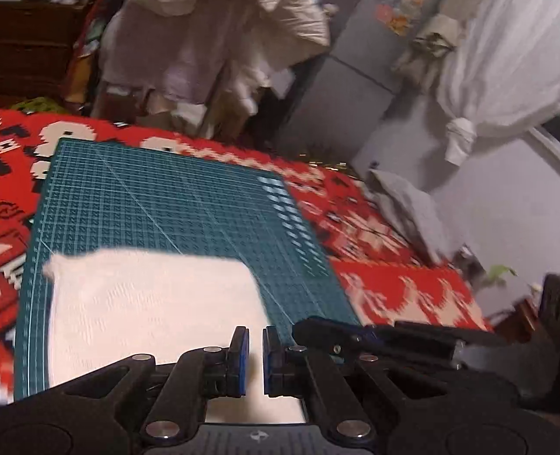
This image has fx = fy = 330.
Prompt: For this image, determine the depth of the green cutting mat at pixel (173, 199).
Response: 31.7cm

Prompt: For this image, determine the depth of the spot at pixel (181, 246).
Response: 27.5cm

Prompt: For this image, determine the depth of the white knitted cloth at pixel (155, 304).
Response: 16.8cm

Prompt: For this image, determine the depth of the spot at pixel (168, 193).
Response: 32.1cm

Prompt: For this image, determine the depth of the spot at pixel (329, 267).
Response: 35.7cm

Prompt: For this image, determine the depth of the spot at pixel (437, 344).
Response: 17.9cm

